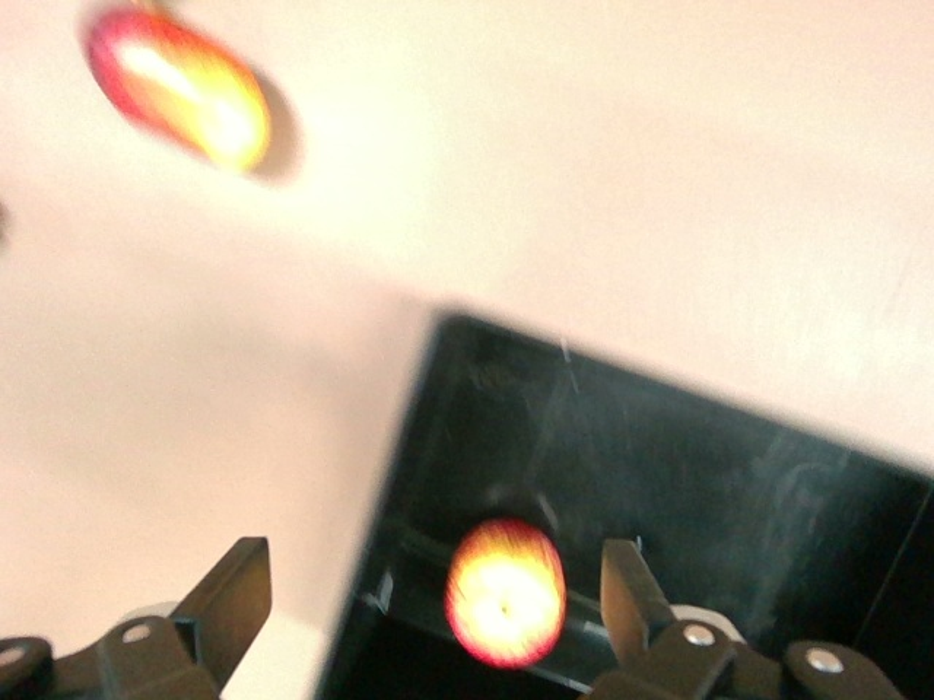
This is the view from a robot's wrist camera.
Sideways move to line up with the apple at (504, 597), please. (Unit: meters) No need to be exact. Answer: Right: 0.03 meters
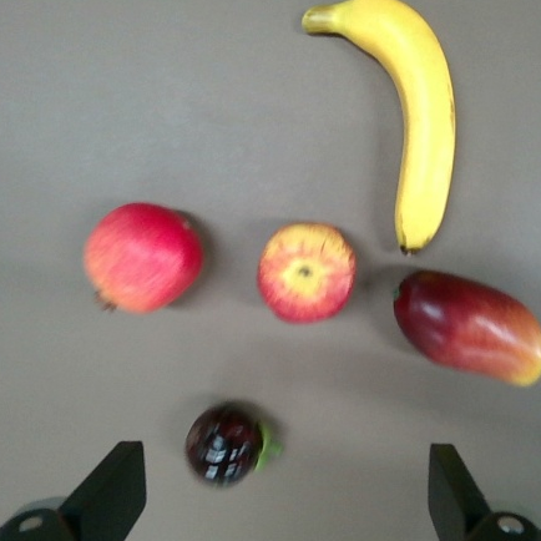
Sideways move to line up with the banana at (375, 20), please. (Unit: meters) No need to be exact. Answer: Right: 0.05 meters
